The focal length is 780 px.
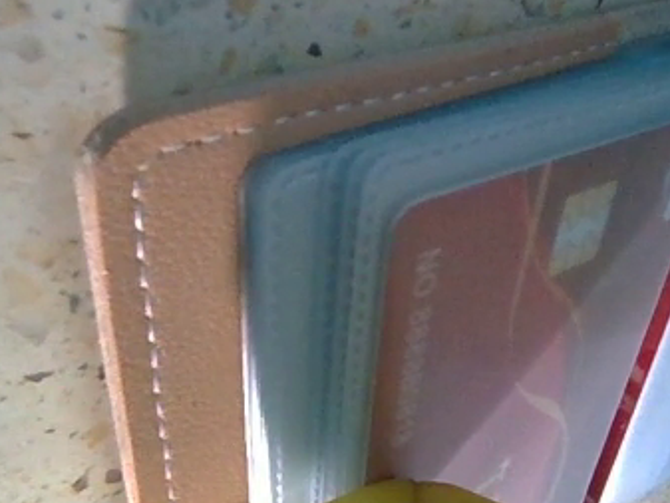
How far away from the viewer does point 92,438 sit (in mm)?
77

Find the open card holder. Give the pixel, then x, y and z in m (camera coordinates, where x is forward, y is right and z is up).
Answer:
(175,305), at (0.069, -0.014, -0.005)

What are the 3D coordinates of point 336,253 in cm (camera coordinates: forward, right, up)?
(7.1, 0.0, 0.0)

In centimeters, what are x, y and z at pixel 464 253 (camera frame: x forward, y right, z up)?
(7.7, 1.3, 0.0)

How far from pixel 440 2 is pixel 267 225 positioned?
27 mm

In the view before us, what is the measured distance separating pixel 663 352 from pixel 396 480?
2.07 inches

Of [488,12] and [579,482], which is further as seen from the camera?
[579,482]

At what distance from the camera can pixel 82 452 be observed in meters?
0.077

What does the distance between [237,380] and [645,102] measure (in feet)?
0.172

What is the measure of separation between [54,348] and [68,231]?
12 millimetres

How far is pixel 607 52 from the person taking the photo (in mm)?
85

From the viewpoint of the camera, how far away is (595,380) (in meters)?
0.108

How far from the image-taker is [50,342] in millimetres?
68

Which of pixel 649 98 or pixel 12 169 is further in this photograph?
pixel 649 98

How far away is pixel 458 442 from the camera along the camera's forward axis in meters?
0.095

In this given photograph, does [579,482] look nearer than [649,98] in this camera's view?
No

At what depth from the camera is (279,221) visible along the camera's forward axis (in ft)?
0.218

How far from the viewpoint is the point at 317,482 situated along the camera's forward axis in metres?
0.086
